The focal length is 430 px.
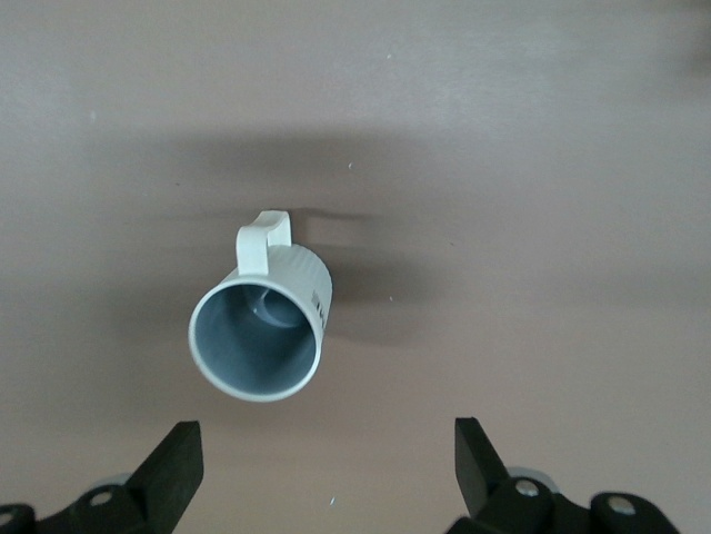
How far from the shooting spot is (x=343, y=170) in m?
0.32

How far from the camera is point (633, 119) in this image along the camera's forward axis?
292 mm

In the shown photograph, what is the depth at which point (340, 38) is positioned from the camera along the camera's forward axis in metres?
0.29

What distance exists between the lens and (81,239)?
1.143 ft

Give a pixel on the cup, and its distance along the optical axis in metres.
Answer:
(266,330), 0.349 metres

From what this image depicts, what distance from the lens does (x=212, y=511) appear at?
0.44 metres

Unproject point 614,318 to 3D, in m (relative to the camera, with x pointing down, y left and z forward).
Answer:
(0.040, -0.205, 0.341)

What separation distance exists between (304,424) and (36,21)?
1.223 ft

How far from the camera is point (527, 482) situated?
10.5 centimetres

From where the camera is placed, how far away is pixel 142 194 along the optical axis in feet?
1.09

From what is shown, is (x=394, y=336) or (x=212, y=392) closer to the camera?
(x=394, y=336)

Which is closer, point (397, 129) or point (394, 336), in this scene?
point (397, 129)

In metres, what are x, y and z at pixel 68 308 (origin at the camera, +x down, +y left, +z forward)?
(0.035, 0.252, 0.371)

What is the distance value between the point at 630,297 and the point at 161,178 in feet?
1.23

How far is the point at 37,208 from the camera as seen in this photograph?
0.34 meters

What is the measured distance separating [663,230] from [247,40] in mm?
329

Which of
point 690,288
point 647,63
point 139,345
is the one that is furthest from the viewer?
point 139,345

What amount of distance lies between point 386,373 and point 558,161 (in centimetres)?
21.5
